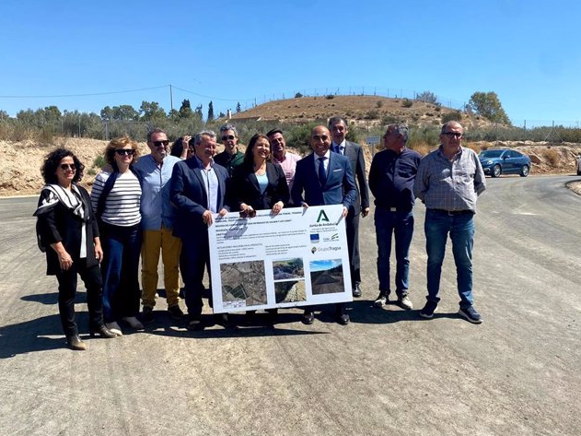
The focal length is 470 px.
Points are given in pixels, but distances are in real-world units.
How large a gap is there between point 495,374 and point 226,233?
288 centimetres

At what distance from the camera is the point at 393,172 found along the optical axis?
557 cm

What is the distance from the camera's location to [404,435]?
3100 mm

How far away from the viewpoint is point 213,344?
4.67 m

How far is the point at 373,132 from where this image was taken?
40951 millimetres

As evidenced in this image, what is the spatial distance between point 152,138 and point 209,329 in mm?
2167

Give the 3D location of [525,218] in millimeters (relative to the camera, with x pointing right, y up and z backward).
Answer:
(6224, -24, -12331)

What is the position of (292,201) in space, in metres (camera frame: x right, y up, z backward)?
(0.02, 0.19, -5.35)

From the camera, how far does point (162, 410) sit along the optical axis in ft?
11.2

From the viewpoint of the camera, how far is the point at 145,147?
1046 inches

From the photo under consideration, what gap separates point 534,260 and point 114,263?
6790 millimetres

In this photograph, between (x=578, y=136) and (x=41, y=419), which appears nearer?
(x=41, y=419)

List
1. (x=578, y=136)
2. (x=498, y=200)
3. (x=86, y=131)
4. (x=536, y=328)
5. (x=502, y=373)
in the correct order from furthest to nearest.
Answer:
(x=578, y=136), (x=86, y=131), (x=498, y=200), (x=536, y=328), (x=502, y=373)

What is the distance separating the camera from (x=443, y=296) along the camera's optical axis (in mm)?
6116

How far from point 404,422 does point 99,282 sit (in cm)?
313

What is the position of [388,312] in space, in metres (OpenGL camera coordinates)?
(1.15, -1.11, -5.52)

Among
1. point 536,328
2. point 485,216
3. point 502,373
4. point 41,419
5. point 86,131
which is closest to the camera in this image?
point 41,419

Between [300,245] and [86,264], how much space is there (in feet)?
7.08

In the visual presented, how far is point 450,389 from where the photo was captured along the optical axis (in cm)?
370

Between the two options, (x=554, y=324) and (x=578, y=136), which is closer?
(x=554, y=324)

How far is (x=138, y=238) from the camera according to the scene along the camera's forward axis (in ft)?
16.6

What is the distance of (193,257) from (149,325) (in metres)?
0.93

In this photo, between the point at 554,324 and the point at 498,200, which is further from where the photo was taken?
the point at 498,200
